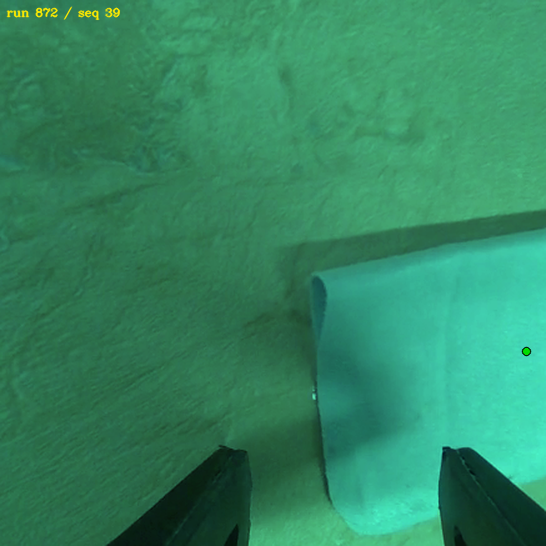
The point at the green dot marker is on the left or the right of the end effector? right
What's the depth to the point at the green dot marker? 11.8 centimeters
